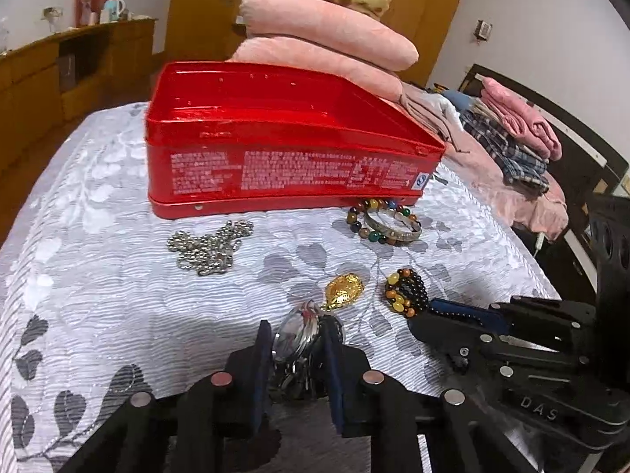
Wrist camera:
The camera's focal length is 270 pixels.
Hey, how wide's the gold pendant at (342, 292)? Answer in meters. Approximately 0.025 meters
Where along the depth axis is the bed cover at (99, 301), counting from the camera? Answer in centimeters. Approximately 11.4 centimeters
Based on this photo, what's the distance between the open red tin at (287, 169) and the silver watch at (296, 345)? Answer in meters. Approximately 0.111 meters
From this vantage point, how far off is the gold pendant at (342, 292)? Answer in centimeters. Approximately 15.1 centimeters
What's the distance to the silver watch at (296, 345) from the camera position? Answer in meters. Approximately 0.113 meters
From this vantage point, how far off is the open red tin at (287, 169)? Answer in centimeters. Approximately 16.9 centimeters
